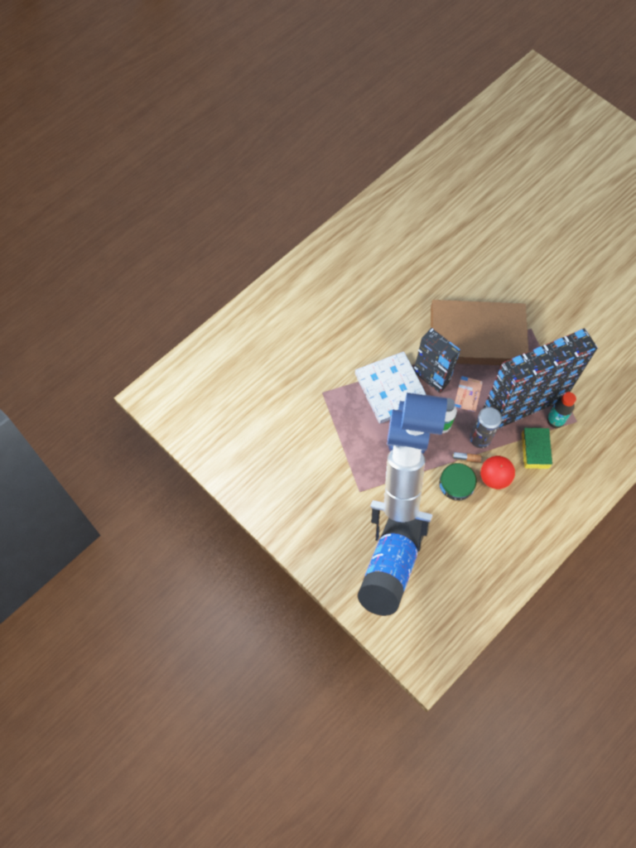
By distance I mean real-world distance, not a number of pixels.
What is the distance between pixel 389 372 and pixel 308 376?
0.662ft

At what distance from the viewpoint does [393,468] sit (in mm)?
1767

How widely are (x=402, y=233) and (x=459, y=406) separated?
52.2cm

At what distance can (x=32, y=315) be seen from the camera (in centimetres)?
306.5

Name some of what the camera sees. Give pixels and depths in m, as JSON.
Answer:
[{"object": "box", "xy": [540, 376], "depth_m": 1.954}, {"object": "sponge", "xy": [537, 448], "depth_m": 2.119}]

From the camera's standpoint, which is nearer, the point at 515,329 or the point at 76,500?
the point at 515,329

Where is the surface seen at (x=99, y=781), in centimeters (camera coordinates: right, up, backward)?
(-60.7, -99.4, -248.8)

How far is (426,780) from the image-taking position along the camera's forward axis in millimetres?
2496

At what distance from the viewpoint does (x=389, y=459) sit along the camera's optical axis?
1.780 m

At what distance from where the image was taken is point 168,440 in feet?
7.079

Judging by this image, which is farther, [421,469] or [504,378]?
[504,378]

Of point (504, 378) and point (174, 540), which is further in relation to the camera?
point (174, 540)

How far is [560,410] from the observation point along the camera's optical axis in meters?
2.092

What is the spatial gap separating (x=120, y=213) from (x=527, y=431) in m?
1.811

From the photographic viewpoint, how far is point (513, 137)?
2.524m

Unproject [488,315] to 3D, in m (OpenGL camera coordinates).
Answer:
(0.429, 0.274, -2.253)

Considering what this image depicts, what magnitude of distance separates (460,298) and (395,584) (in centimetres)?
85.0

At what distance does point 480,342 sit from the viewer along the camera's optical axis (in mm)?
2223
